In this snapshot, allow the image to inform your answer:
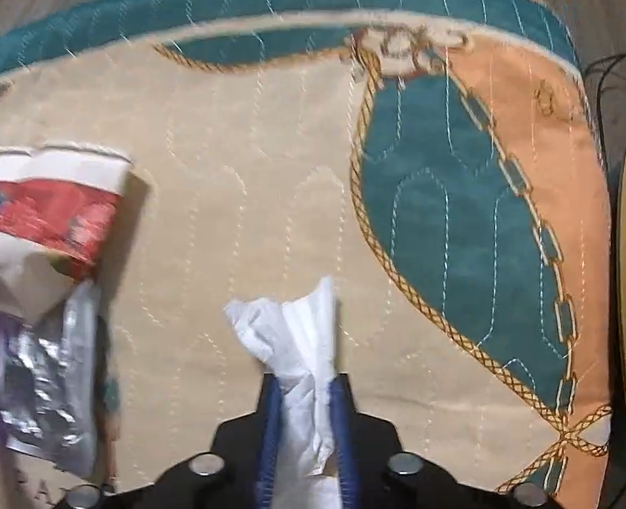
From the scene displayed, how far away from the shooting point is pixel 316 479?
0.116 meters

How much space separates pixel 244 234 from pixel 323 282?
3.5 centimetres

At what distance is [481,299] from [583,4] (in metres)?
0.659

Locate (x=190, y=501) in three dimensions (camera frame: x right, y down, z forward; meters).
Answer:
(-0.023, 0.045, 0.062)

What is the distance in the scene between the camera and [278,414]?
105 mm

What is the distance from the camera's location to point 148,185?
15.8 centimetres

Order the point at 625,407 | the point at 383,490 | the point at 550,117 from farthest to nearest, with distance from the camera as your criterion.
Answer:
the point at 550,117 → the point at 625,407 → the point at 383,490

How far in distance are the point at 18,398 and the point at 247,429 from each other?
0.126m

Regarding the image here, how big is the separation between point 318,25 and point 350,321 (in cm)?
12.3

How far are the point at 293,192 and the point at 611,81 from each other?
0.557m

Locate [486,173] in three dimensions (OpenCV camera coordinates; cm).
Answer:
(6.5, -3.1, 14.0)

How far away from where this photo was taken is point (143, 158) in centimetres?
16.0

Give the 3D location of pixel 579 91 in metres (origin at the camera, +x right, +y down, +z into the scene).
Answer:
(0.123, -0.079, 0.147)

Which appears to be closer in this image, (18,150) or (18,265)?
(18,265)

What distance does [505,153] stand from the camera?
0.462ft

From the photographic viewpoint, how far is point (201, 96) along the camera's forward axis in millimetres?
160

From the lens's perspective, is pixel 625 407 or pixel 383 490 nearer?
pixel 383 490

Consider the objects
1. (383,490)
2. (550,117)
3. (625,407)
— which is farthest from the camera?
(550,117)

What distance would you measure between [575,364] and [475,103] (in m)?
0.107

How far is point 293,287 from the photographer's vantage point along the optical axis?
0.143 m

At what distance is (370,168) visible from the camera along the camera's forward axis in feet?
0.476

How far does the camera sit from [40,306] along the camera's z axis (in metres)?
0.132

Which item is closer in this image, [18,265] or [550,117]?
[18,265]
